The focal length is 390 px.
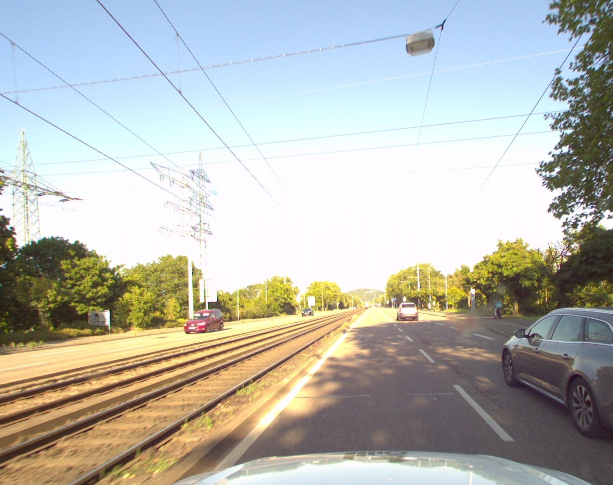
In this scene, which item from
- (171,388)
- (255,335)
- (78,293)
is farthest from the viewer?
(78,293)

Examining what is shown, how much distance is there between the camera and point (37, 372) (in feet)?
42.0

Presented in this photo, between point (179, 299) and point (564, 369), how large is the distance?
5815 centimetres

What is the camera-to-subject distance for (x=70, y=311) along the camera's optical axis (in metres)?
36.1

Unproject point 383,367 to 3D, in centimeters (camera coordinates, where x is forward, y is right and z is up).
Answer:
(934, 196, -308)

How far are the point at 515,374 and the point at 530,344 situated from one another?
0.90m

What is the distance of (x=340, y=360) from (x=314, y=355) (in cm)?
145

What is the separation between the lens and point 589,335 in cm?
406

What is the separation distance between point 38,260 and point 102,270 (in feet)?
14.8

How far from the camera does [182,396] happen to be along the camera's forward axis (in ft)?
26.3

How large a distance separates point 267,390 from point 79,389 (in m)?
5.18

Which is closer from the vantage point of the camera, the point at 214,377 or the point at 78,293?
the point at 214,377

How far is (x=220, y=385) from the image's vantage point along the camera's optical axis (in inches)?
356

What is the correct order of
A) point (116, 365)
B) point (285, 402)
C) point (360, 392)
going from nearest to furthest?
point (285, 402)
point (360, 392)
point (116, 365)

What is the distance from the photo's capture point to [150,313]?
39.8 metres

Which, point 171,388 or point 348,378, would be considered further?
point 171,388

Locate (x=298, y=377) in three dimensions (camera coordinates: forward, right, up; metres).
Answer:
(8.13, -0.15, -2.82)

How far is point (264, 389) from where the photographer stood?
7763 mm

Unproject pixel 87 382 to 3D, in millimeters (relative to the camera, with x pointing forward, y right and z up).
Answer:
(10413, -5386, -3509)

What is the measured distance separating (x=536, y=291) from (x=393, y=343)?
19974 millimetres

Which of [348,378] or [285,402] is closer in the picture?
[285,402]

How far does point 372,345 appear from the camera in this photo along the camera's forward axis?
1465 cm

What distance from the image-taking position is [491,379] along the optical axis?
7169 mm
